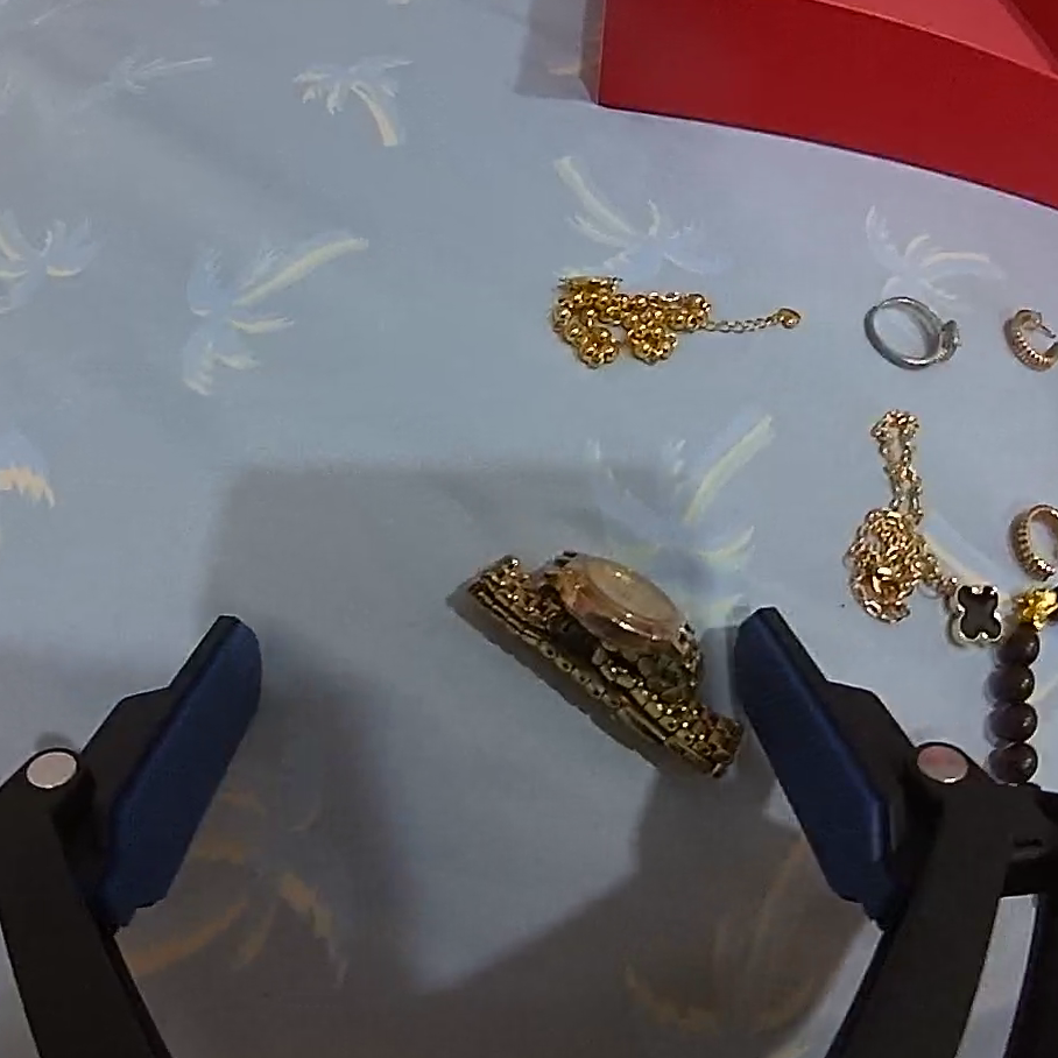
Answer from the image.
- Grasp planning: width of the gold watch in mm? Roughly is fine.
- I'd estimate 21mm.
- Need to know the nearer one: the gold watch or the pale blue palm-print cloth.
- It's the gold watch.
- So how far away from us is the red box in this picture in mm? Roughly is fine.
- 258mm or so.
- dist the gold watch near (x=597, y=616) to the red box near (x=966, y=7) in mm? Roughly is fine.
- It comes to 362mm.
